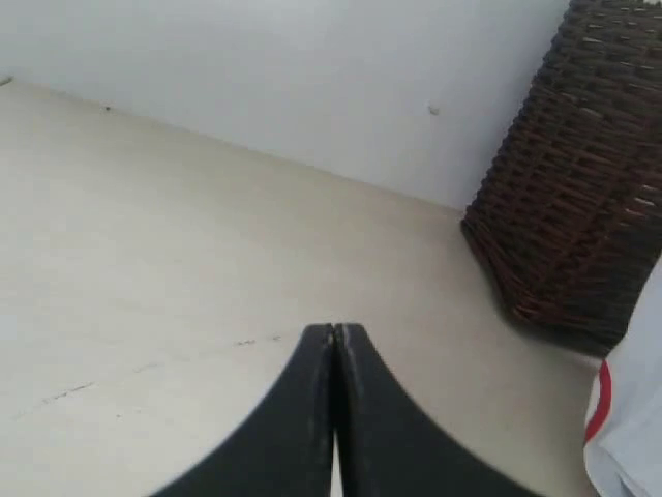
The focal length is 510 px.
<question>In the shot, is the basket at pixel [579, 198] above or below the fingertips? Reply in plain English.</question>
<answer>In the shot, the basket at pixel [579, 198] is above the fingertips.</answer>
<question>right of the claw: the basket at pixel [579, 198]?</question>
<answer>yes</answer>
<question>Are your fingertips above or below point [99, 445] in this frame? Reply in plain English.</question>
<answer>The fingertips appear above point [99, 445] in the frame.</answer>
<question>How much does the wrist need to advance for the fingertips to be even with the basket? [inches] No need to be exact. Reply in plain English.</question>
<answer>The basket lies ahead of the gripper tips, along the gripper axis, by 13 inches.</answer>
